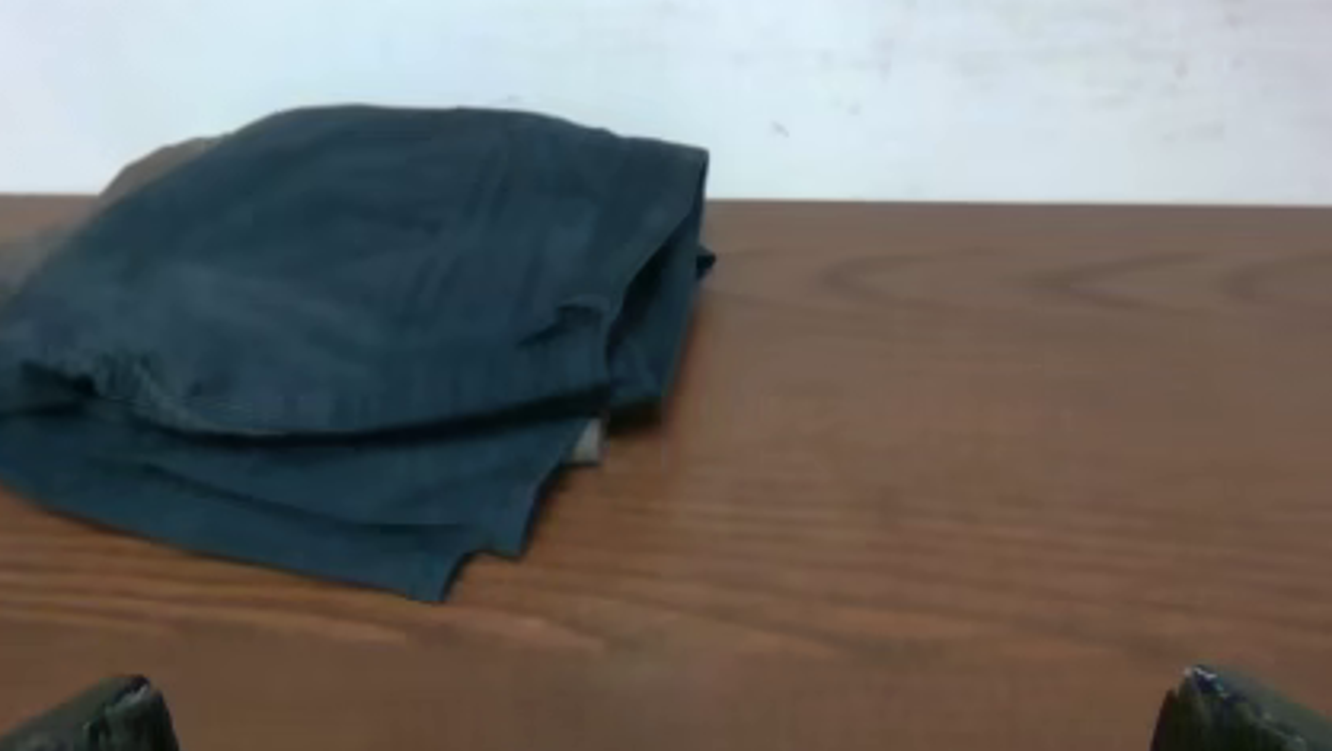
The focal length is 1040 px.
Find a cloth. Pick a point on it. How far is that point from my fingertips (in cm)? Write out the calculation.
Where the fingertips would meet: at (659, 727), depth ≈ 9.5 cm
Cloth: at (289, 375), depth ≈ 36.0 cm
Ahead = object depth − fingertip depth = 36.0 − 9.5 = 26.5 cm
Right of the fingertips ≈ -13.1 cm
Down from the fingertips ≈ -2.8 cm
Straight-line distance = √(ahead² + right² + down²) = √(26.5² + (-13.1)² + (-2.8)²) = 29.7 cm
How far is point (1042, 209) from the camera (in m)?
0.58
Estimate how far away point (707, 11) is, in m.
0.54
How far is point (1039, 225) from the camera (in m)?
0.57
